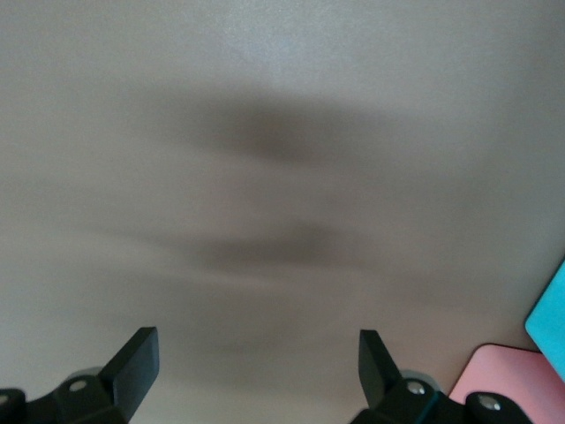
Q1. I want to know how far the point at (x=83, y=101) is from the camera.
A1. ~216 millimeters

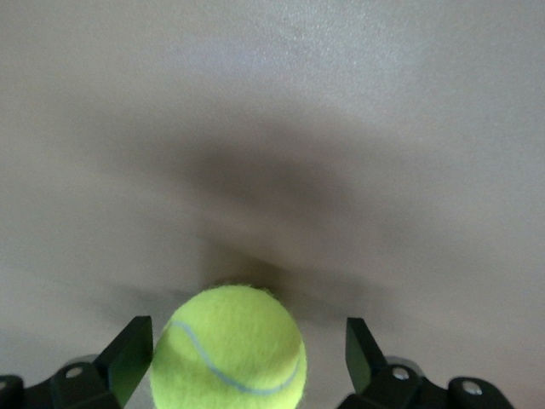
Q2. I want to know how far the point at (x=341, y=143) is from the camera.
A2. ~145 millimeters

